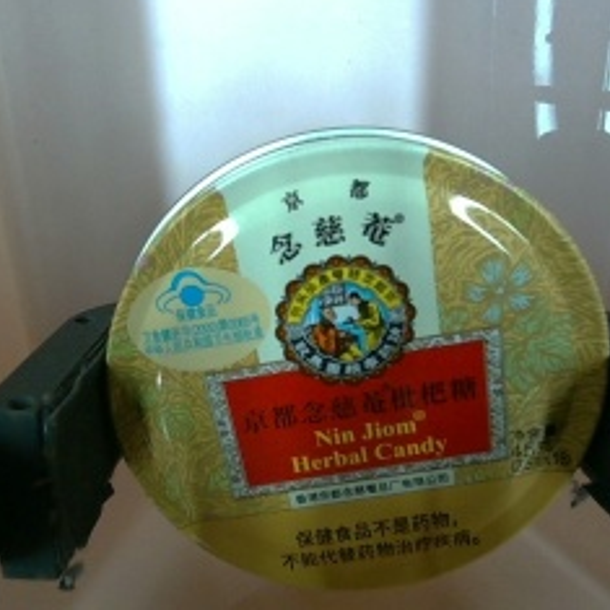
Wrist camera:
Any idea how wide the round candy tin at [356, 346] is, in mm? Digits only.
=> 61
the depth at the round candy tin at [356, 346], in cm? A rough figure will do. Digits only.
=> 7
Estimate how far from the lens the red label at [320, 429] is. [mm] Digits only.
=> 72
